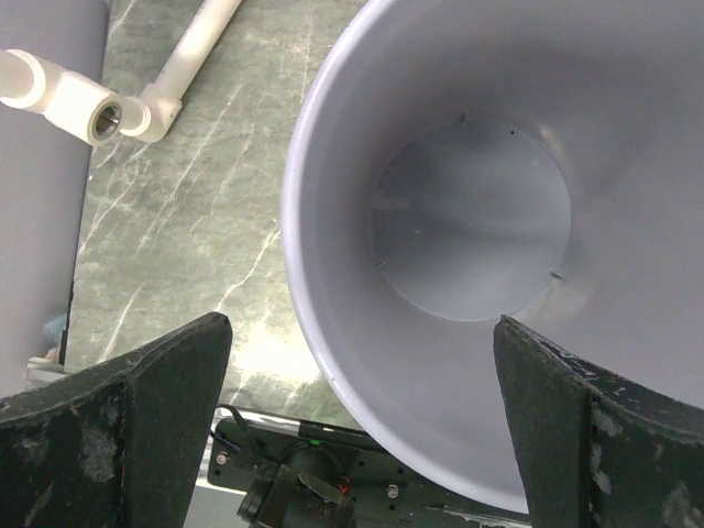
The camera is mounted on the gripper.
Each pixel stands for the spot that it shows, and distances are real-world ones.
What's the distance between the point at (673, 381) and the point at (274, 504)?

27.4 cm

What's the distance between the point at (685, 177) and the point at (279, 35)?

36.2 cm

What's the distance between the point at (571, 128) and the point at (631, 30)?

15.4 cm

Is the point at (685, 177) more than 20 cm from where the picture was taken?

yep

